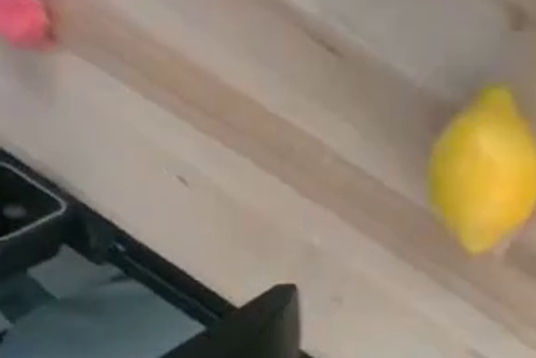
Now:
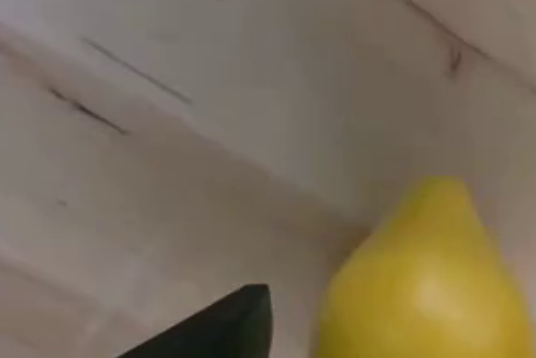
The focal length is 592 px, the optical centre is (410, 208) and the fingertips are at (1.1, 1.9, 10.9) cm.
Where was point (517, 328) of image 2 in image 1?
[531, 166]
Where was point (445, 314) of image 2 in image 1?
[494, 157]
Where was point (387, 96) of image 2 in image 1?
[474, 40]
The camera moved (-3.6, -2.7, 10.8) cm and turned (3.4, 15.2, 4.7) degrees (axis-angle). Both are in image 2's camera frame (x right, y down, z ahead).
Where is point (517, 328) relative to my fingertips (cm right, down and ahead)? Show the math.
In image 1: (531, 166)
Lens distortion: small
With the camera's turn undone = (531, 166) rotated by (-3.4, -15.2, -4.7) degrees = (370, 199)
Parallax in x = 370 - 517 = -147 px
Pixels from centre = 370 - 410 = -40 px
Depth = (focal length * move right - pixels from centre * move ahead) / parallax = (592 * (-3.6) - (-40) * 10.8) / (-147) = (-2131.2 - (-432)) / (-147) = -1699.2 / (-147) = 11.6 cm
Right of the camera = (x - centre x) * depth / focal length = (517 - 410) * 11.6 / 592 = 2.1 cm
Down from the camera = (y - centre y) * depth / focal length = (328 - 208) * 11.6 / 592 = 2.4 cm
From the fingertips = (right, down, depth) - fingertips = (2.1, 2.4, 11.6) - (1.1, 1.9, 10.9) = (1.0, 0.5, 0.7) cm
Would the fingertips close on that exact spot? yes
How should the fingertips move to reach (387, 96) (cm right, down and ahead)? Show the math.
In image 1: (474, 40)
Lens distortion: small
With the camera's turn undone = (474, 40) rotated by (-3.4, -15.2, -4.7) degrees = (304, 78)
Parallax in x = 304 - 387 = -83 px
Pixels from centre = 304 - 410 = -106 px
Depth = (focal length * move right - pixels from centre * move ahead) / parallax = (592 * (-3.6) - (-106) * 10.8) / (-83) = (-2131.2 - (-1144.8)) / (-83) = -986.4 / (-83) = 11.9 cm
Right of the camera = (x - centre x) * depth / focal length = (387 - 410) * 11.9 / 592 = -0.5 cm
Down from the camera = (y - centre y) * depth / focal length = (96 - 208) * 11.9 / 592 = -2.3 cm
From the fingertips = (right, down, depth) - fingertips = (-0.5, -2.3, 11.9) - (1.1, 1.9, 10.9) = (-1.6, -4.2, 1.0) cm
Would the fingertips close on that exact spot? no
